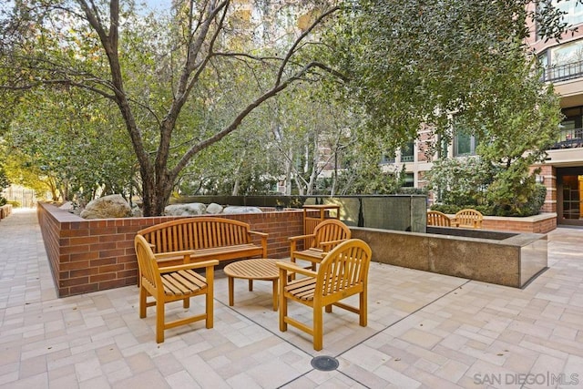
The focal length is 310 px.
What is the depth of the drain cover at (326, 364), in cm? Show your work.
Edge pixels: (310, 363), (339, 363)
True size ≈ 23.5 cm
Apparent size = 339 - 310 = 29 px
Distance from the camera = focal length × true size / apparent size = 310 × 23.5 / 29 = 251.2 cm
